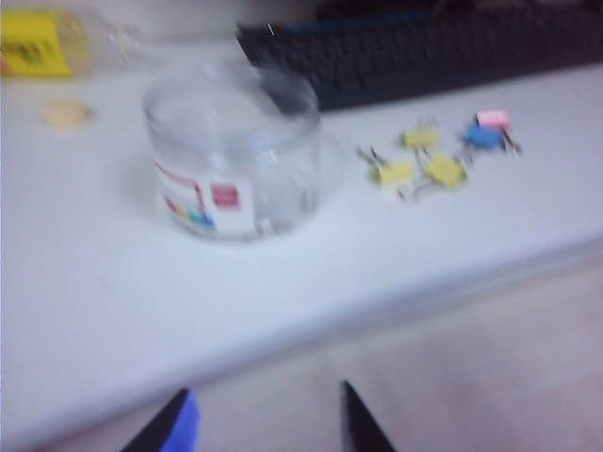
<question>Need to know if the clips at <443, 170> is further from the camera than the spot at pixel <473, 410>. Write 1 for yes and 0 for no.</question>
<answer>1</answer>
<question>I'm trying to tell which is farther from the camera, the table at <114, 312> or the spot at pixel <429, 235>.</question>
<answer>the spot at pixel <429, 235></answer>
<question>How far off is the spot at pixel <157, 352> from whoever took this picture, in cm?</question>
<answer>19 cm</answer>
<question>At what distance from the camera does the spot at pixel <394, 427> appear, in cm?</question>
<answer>23 cm</answer>
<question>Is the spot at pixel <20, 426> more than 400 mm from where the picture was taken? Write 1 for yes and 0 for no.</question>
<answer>0</answer>
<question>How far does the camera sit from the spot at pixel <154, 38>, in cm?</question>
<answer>52 cm</answer>
